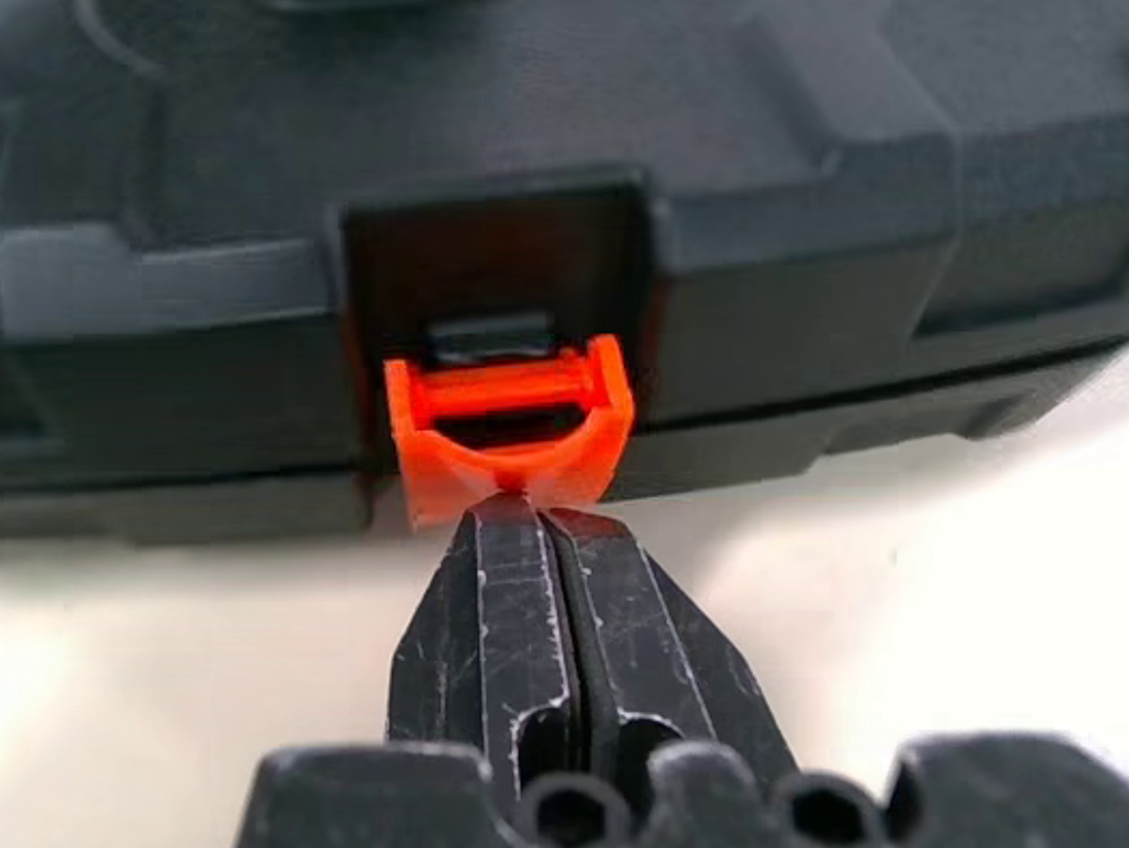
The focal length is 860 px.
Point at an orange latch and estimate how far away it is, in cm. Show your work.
Pixel: (564, 472)
Endpoints: (397, 443), (632, 415)
Size in pixels = √((632 - 397)² + (443 - 415)²) = 237 px
Physical size ≈ 2.6 cm
Distance = focal length × physical size / size in pixels = 860 × 2.6 / 237 = 9.4 cm
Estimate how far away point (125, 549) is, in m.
0.13
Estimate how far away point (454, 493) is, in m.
0.10
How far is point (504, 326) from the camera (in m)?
0.10
